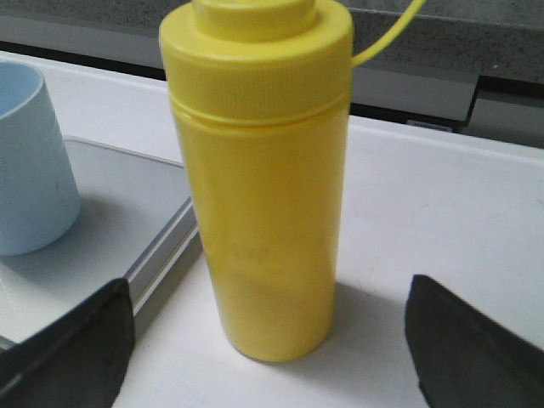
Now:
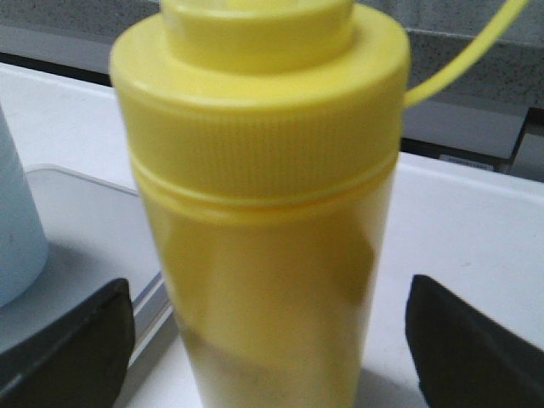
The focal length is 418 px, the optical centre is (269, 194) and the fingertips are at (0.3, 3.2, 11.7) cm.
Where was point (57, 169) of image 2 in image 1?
[84, 141]
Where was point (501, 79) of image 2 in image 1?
[453, 51]
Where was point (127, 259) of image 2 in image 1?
[148, 207]
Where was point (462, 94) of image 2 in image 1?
[422, 66]
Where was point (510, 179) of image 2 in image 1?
[465, 138]
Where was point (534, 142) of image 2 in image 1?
[485, 105]
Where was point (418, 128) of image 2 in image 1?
[387, 98]
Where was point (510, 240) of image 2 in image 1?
[462, 185]
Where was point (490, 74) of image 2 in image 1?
[444, 47]
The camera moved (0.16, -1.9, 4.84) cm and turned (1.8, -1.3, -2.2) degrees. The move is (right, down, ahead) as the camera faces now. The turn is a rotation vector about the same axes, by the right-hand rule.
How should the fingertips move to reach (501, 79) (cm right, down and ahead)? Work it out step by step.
In image 1: (453, 51)
Lens distortion: small
Without the rotation = (453, 51) rotated by (-1.8, 1.3, 2.2) degrees = (468, 71)
Disparity in x = 468 − 501 = -33 px
Pixels from centre = 468 − 269 = 199 px
Depth = (focal length × move right − pixels from centre × move ahead) ÷ disparity = (418 × 0.16 − 199 × 4.84) ÷ (-33) = (66.88 − 963.16) ÷ (-33) = -896.28 ÷ (-33) = 27.2 cm
Right of the camera = (x − centre x) × depth ÷ focal length = (501 − 269) × 27.2 ÷ 418 = 15.1 cm
Down from the camera = (y − centre y) × depth ÷ focal length = (79 − 194) × 27.2 ÷ 418 = -7.5 cm
From the fingertips = (right, down, depth) − fingertips = (15.1, -7.5, 27.2) − (0.3, 3.2, 11.7) = (14.8, -10.7, 15.5) cm
Between the fingers? no
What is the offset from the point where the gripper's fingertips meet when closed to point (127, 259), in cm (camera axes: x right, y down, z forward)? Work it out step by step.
In image 1: (148, 207)
Lens distortion: small
Without the rotation = (148, 207) rotated by (-1.8, 1.3, 2.2) degrees = (157, 216)
Disparity in y = 216 − 259 = -43 px
Pixels from centre = 216 − 194 = 22 px
Depth = (focal length × move down − pixels from centre × move ahead) ÷ disparity = (418 × (-1.9) − 22 × 4.84) ÷ (-43) = (-794.2 − 106.48) ÷ (-43) = -900.68 ÷ (-43) = 20.9 cm
Right of the camera = (x − centre x) × depth ÷ focal length = (127 − 269) × 20.9 ÷ 418 = -7.1 cm
Down from the camera = (y − centre y) × depth ÷ focal length = (259 − 194) × 20.9 ÷ 418 = 3.2 cm
From the fingertips = (right, down, depth) − fingertips = (-7.1, 3.2, 20.9) − (0.3, 3.2, 11.7) = (-7.4, 0.0, 9.2) cm
Between the fingers? no
